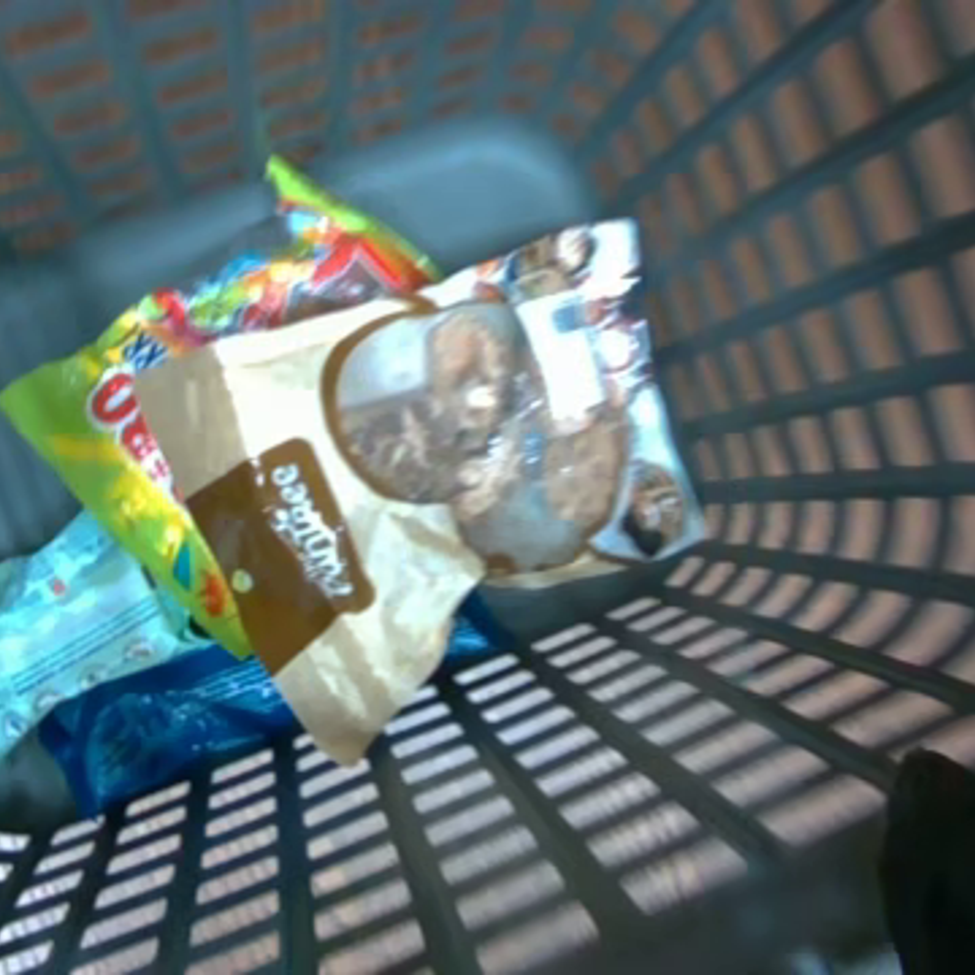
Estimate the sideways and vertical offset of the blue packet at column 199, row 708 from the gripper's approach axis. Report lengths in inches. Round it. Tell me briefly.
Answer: It's 3 in left and 6 in down.
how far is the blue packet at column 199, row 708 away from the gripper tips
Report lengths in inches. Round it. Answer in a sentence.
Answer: The Euclidean distance from the gripper fingertips to the blue packet at column 199, row 708 is 11 in.
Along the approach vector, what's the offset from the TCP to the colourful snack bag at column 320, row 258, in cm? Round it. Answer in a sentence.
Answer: Depth-wise, along the approach, the colourful snack bag at column 320, row 258 lies in front of the fingers by 31 cm.
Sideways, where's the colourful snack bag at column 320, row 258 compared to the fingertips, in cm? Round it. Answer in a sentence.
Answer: The left/right gap between the gripper fingers and the colourful snack bag at column 320, row 258 measures 3 cm left.
